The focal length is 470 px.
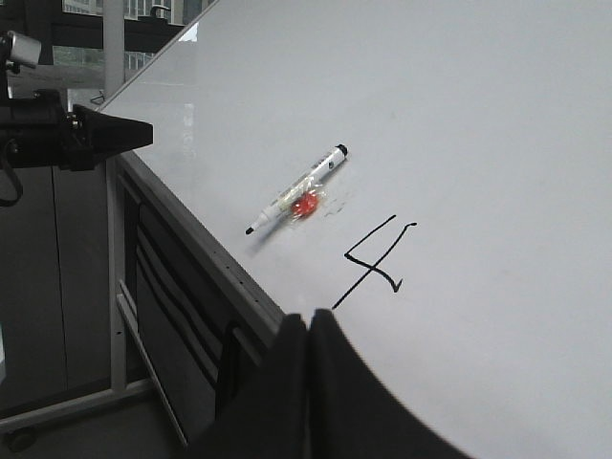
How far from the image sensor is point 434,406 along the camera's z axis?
29.4 cm

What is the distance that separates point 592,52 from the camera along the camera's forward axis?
0.396m

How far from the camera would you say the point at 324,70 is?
0.596 metres

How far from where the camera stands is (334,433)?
0.216 ft

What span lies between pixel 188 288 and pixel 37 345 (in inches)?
28.81

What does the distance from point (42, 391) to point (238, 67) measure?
39.27 inches

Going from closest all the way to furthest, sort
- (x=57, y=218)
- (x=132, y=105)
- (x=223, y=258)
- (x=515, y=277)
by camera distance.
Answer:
(x=515, y=277)
(x=223, y=258)
(x=132, y=105)
(x=57, y=218)

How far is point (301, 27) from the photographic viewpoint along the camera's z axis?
0.694 m

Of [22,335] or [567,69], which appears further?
[22,335]

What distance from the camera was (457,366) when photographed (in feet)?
0.988

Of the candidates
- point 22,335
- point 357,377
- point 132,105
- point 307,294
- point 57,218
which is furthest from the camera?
point 22,335

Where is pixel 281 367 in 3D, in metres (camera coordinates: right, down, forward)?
(-0.005, 0.027, 0.085)

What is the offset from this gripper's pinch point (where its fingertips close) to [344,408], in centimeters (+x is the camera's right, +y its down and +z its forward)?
(0.5, -0.3, -4.5)

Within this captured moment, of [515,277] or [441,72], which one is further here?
[441,72]

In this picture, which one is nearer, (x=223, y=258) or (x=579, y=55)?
(x=579, y=55)

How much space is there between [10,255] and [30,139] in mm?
739

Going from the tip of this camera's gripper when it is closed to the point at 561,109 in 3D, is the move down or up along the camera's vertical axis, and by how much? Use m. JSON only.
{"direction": "up", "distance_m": 0.120}

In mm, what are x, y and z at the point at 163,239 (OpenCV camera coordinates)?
(-230, 31, 737)

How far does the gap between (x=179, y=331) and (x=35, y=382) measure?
0.717 meters

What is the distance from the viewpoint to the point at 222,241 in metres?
0.499

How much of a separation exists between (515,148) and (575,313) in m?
0.147

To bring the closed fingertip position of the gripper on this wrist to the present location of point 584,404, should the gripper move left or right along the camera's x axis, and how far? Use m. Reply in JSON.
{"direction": "right", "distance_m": 0.150}

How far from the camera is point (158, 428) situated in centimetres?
129.0

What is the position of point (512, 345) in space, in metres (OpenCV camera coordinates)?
(0.126, 0.078, 0.293)

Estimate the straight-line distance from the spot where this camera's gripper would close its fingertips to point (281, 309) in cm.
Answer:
28.9

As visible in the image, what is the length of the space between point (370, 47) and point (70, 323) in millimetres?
999

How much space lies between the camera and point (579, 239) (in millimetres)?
313
